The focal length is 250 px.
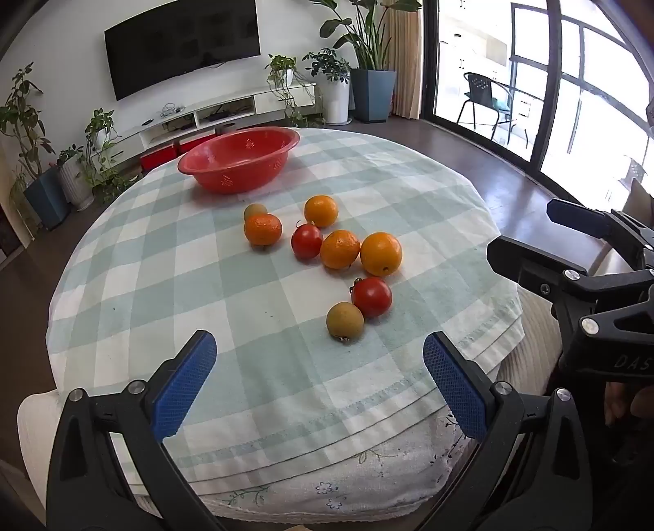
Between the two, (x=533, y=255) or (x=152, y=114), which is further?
(x=152, y=114)

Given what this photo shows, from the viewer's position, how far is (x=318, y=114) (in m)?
2.024

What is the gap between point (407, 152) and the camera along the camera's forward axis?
0.435 meters

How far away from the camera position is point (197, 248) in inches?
10.66

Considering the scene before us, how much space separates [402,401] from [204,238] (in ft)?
0.875

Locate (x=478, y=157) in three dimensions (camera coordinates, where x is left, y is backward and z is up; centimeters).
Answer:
(-132.8, -166.0, 87.4)

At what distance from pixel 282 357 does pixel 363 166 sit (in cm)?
33.1

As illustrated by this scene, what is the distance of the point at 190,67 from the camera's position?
4.795 feet

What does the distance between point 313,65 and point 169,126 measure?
4.592 ft

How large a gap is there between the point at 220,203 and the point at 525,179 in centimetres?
217.9

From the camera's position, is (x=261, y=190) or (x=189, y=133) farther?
(x=189, y=133)

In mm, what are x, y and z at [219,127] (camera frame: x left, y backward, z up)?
(873, -1867, 1185)

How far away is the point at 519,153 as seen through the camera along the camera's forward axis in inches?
61.98

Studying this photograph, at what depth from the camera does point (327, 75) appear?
5.732 feet

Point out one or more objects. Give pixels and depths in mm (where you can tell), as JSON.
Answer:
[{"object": "red bowl", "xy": [239, 158]}, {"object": "round checked table", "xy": [163, 286], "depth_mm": 231}]

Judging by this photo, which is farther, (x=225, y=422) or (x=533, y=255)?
(x=225, y=422)

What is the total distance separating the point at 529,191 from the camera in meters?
1.313

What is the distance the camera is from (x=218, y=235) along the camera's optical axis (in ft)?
0.933
